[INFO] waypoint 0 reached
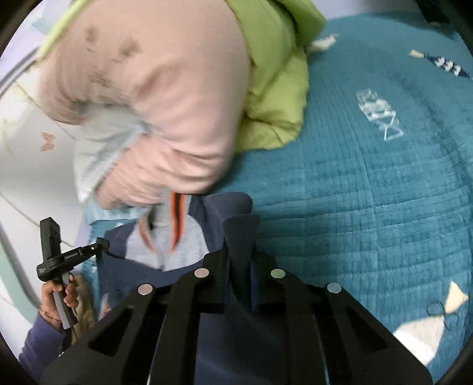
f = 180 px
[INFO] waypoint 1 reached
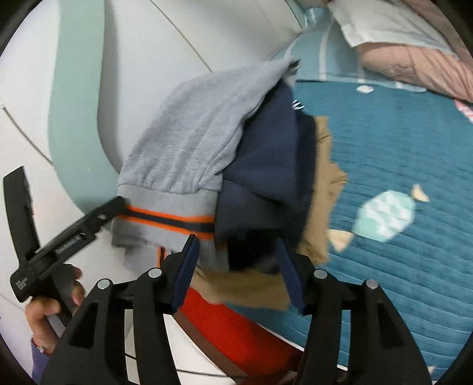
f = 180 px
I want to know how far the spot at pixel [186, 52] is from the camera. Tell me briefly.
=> I'd say 12.2 in.
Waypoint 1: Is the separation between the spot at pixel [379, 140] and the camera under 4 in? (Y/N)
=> N.
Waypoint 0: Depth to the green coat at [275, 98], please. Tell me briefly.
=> It's about 8.0 in away.
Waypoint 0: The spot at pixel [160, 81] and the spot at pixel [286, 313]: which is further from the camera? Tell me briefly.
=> The farther one is the spot at pixel [160, 81].
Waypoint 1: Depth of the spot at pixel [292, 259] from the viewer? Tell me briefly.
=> Looks like 3.4 in.
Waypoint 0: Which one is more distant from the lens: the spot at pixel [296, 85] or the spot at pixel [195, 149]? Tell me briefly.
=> The spot at pixel [296, 85] is deeper.
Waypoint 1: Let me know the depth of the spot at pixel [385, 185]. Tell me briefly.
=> 8.2 in or so.
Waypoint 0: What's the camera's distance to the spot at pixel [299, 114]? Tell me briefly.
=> Roughly 8.0 in.
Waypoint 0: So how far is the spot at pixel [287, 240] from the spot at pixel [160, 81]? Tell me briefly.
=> The distance is about 7.2 in.
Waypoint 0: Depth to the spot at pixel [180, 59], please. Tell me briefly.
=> About 4.8 in from the camera.
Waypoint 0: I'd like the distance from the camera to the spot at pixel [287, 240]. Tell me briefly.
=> The camera is 6.2 in from the spot at pixel [287, 240].
